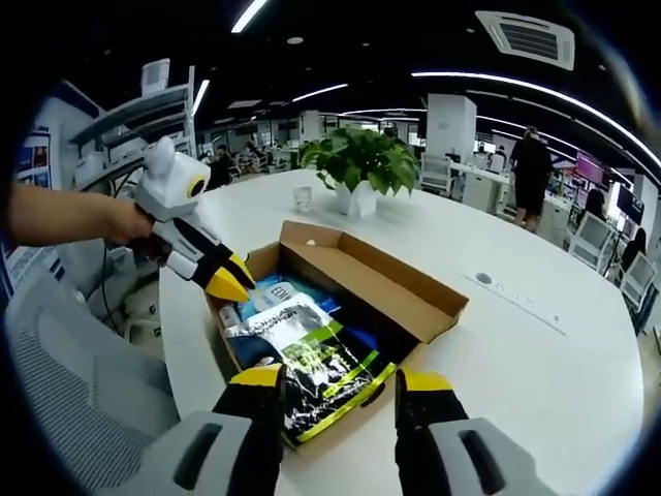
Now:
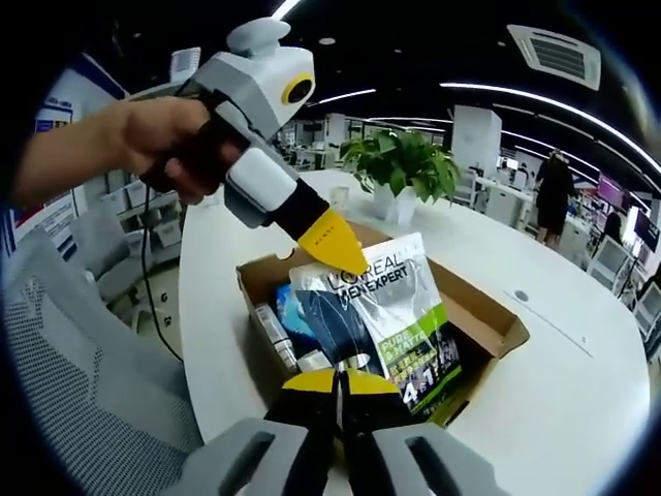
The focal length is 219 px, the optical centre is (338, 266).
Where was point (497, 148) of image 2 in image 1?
[472, 133]
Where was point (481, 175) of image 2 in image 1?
[458, 160]
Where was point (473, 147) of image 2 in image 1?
[448, 133]
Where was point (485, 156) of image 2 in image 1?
[461, 142]
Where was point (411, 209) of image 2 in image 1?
[374, 201]
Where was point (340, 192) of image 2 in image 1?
[303, 192]
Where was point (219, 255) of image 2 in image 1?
hidden
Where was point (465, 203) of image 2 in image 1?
[441, 189]
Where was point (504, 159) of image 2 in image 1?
[481, 144]
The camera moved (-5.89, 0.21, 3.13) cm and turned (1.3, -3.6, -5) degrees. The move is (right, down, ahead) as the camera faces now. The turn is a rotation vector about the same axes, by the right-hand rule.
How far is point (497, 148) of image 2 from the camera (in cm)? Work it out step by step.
Match in image 1: (472, 133)
Lens distortion: too large to triangulate
Depth by eye: about 388.0 cm
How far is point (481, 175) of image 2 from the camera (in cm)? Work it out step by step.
Match in image 1: (458, 160)
Lens distortion: too large to triangulate
Depth by eye: about 405.5 cm
